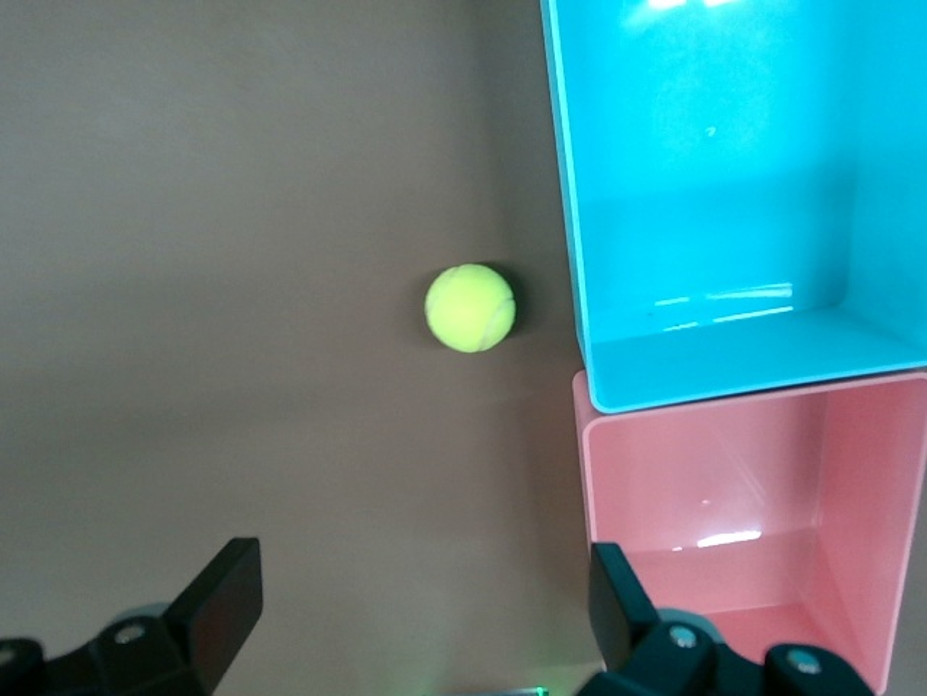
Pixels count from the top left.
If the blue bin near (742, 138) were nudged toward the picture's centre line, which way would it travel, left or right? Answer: left
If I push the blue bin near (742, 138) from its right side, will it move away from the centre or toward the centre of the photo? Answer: toward the centre
